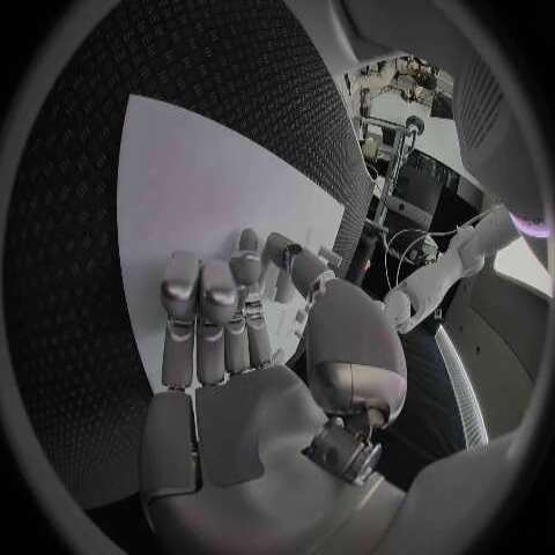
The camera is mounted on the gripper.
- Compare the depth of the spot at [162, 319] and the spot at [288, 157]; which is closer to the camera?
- the spot at [162, 319]
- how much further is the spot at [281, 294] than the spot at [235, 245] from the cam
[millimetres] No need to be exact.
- ~50 millimetres
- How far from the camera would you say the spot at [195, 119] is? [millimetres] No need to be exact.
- ~71 millimetres
